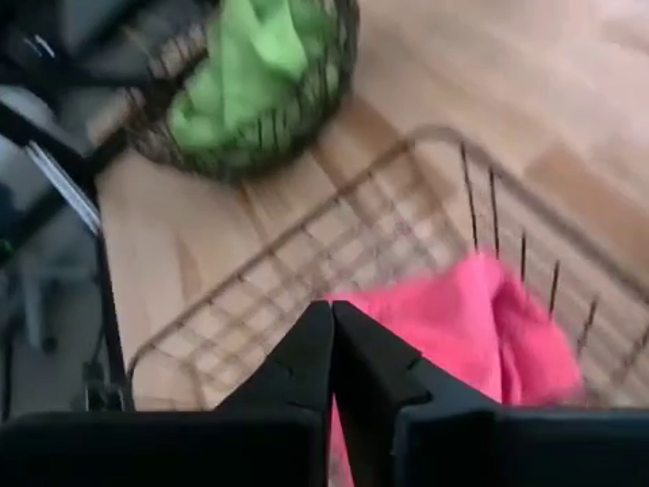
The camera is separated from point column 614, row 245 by 32.2 centimetres.
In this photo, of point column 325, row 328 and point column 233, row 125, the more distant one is point column 233, row 125.
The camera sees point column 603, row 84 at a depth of 37.9 centimetres.
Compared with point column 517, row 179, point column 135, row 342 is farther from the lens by 12.6 centimetres.
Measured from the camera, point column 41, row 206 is 74.7 centimetres away.
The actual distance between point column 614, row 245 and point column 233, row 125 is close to 34.9 centimetres.
